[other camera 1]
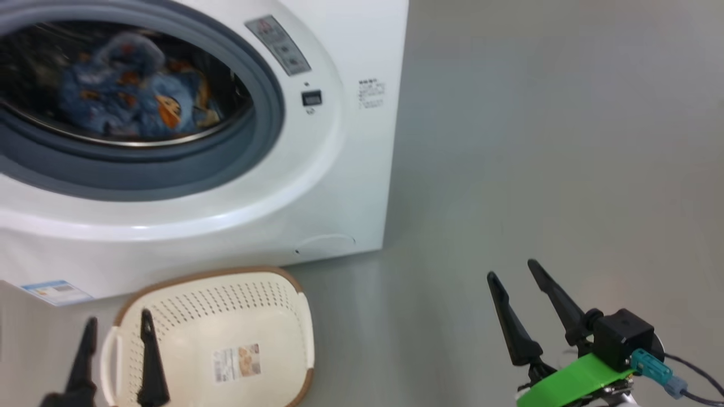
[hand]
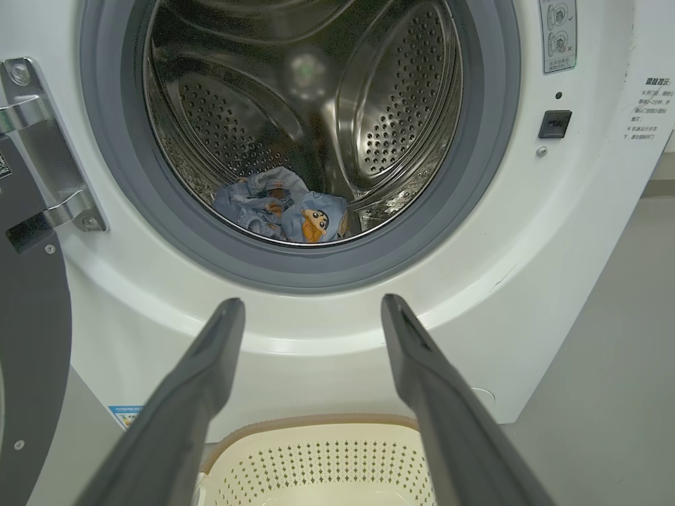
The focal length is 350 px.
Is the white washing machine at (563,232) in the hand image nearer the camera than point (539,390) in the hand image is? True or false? True.
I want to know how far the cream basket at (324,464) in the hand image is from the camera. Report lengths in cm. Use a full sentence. Relative to the camera, the cream basket at (324,464) in the hand image sits at a depth of 44.8 cm.
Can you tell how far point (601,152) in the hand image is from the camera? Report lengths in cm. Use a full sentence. The camera's distance to point (601,152) in the hand image comes out to 26.1 cm.
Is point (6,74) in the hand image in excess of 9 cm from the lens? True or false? True.
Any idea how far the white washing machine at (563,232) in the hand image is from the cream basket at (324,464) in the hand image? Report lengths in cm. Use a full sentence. The direct distance between the white washing machine at (563,232) in the hand image and the cream basket at (324,464) in the hand image works out to 39.0 cm.
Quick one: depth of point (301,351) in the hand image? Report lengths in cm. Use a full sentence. The depth of point (301,351) in the hand image is 38.2 cm.
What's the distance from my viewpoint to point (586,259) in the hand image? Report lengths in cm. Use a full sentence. The camera is separated from point (586,259) in the hand image by 32.6 cm.
